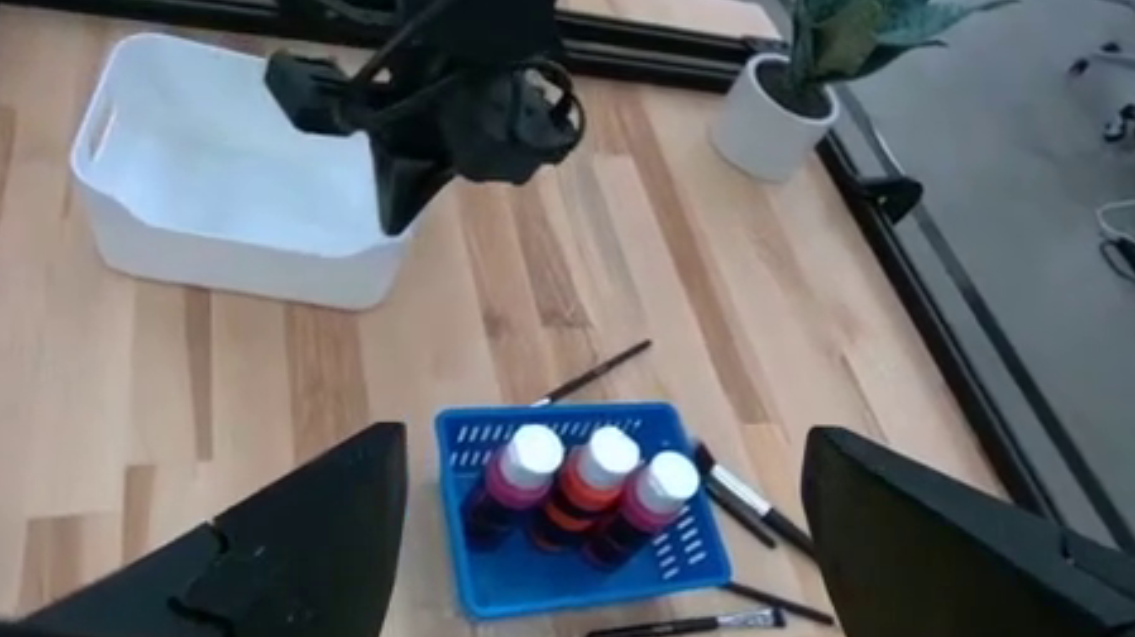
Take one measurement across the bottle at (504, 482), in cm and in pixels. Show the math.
Physical size: about 3.2 cm
Edges: (485, 465), (532, 507)
Size in pixels = sqrt((532 - 485)^2 + (507 - 465)^2) = 63 px
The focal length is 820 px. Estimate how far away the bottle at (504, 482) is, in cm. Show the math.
Depth = focal length * physical size / size in pixels = 820 * 3.2 / 63 = 41.7 cm
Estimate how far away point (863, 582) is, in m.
0.091
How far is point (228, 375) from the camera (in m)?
0.488
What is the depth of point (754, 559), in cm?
53.2
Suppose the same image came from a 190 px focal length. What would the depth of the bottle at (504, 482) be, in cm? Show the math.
Depth = focal length * physical size / size in pixels = 190 * 3.2 / 63 = 9.7 cm
